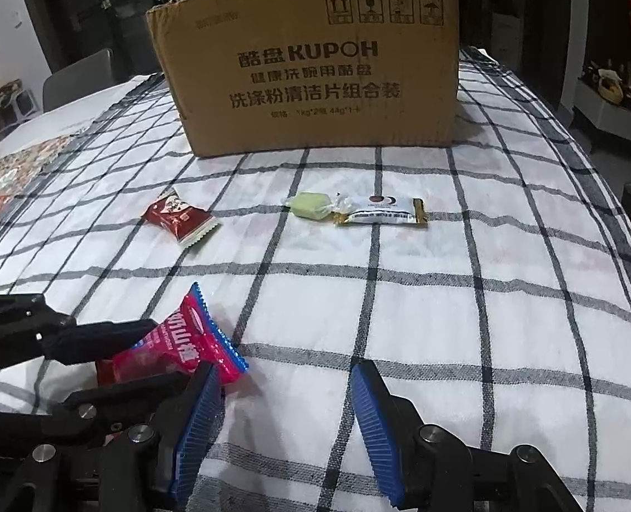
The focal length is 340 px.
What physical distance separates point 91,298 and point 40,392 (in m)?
0.076

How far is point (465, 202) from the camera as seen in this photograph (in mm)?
221

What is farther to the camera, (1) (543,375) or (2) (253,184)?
(2) (253,184)

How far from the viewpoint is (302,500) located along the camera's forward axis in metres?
0.109

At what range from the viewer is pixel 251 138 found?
0.283 m

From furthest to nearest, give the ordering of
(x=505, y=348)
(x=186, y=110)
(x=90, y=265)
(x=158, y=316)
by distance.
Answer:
(x=186, y=110) > (x=90, y=265) > (x=158, y=316) > (x=505, y=348)

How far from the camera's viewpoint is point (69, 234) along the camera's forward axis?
0.254 meters

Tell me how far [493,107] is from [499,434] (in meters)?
0.353

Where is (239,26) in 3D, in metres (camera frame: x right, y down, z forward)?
(-0.051, -0.169, 0.205)

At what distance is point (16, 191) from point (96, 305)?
0.390 meters

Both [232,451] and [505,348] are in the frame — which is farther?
[505,348]

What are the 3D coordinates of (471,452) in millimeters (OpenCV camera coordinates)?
(40, 48, 69)

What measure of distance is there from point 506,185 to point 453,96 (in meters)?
0.080

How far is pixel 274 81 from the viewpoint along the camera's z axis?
24.0cm

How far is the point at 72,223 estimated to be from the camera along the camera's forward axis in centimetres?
26.6

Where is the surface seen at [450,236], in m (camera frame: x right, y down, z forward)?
(0.084, -0.013, 0.201)

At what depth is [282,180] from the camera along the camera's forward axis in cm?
25.9

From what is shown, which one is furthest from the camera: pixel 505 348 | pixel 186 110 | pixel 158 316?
pixel 186 110

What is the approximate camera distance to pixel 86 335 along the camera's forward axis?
0.125m

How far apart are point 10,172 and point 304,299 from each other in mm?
674

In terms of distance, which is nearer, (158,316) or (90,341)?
(90,341)

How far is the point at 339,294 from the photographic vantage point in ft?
0.589

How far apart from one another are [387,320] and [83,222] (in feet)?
0.905
